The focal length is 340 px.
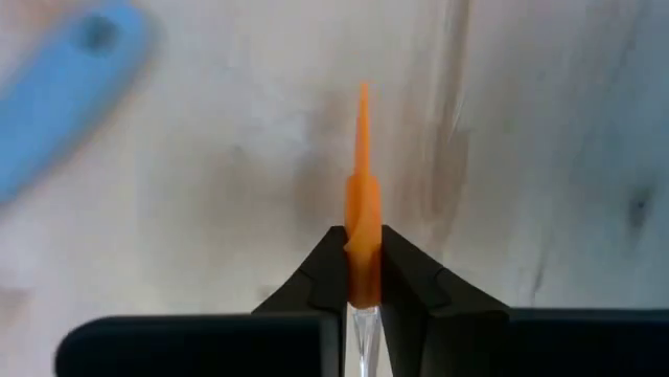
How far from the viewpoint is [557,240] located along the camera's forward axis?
11.8 centimetres

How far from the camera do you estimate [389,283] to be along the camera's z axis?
0.281ft

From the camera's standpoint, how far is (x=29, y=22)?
4.27 inches

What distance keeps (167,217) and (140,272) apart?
2.5 centimetres

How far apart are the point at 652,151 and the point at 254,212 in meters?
0.14

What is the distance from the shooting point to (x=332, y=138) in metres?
0.11

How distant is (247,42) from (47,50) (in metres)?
0.06

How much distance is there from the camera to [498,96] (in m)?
0.11

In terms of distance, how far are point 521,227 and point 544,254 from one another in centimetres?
1.4

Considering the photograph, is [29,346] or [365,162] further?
[29,346]

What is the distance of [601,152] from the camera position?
0.11 meters

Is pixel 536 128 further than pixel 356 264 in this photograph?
Yes

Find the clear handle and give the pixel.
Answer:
[366, 333]

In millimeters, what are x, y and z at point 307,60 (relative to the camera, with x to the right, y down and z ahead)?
(-8, -40, 109)

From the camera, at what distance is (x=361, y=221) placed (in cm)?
9.5

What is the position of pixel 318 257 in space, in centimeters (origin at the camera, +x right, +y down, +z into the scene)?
(-0.4, 1.7, 8.2)

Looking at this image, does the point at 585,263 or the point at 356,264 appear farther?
the point at 585,263

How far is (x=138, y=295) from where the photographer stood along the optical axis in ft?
0.41
